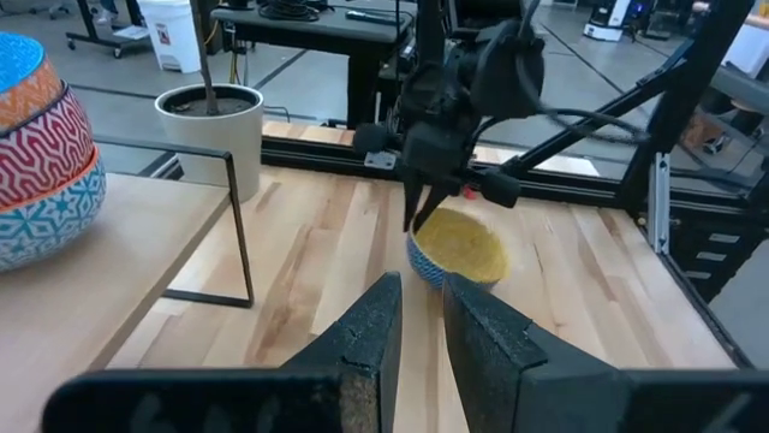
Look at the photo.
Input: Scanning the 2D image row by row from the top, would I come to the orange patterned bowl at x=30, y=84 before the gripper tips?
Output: Yes.
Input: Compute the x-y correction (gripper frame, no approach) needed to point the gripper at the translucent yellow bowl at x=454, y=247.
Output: The sideways and vertical offset from the gripper's axis to the translucent yellow bowl at x=454, y=247 is 2.7 in to the right and 5.4 in down.
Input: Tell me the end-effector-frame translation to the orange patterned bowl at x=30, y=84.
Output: 7.6 in to the left, 2.1 in up and 4.4 in forward in the hand's frame.
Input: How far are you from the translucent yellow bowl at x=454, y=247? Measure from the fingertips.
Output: roughly 14.7 in
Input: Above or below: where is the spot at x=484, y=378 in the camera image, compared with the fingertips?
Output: In the camera image, the spot at x=484, y=378 is below the fingertips.
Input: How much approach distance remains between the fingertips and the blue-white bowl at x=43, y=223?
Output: It's 4.1 in.
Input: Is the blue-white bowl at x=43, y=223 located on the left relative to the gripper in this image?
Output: Yes.
